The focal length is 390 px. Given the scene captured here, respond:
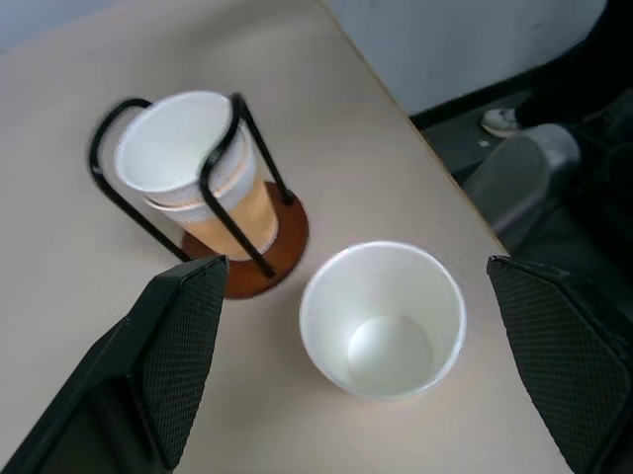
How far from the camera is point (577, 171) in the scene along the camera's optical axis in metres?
0.423

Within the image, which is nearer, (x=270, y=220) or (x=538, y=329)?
(x=538, y=329)

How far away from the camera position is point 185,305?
0.076m

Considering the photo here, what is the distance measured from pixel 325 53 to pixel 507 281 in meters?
0.374

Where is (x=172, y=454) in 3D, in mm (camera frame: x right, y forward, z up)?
(-26, 70, -39)

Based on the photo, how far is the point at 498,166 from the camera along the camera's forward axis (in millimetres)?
467

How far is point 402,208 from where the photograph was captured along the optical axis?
0.305 m

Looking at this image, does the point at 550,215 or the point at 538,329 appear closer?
the point at 538,329

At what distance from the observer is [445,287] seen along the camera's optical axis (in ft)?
0.618

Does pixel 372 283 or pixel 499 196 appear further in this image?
pixel 499 196

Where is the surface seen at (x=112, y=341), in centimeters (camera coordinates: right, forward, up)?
(-3.4, 6.4, -1.7)

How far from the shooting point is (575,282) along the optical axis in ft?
0.248

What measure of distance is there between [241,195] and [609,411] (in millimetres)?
204

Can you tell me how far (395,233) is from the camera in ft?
0.971

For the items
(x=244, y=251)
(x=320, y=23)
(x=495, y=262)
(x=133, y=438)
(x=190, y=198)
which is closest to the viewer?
(x=133, y=438)

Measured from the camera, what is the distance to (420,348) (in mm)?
247

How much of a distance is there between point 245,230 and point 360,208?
9.8 cm

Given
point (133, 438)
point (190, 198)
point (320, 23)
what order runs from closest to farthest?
point (133, 438) < point (190, 198) < point (320, 23)

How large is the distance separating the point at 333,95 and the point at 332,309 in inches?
9.57

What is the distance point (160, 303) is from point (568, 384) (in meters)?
0.077

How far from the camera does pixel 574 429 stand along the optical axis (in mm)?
70

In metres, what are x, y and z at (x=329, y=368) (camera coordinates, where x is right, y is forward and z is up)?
(0.006, 0.185, -0.062)

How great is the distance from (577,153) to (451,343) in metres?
0.355
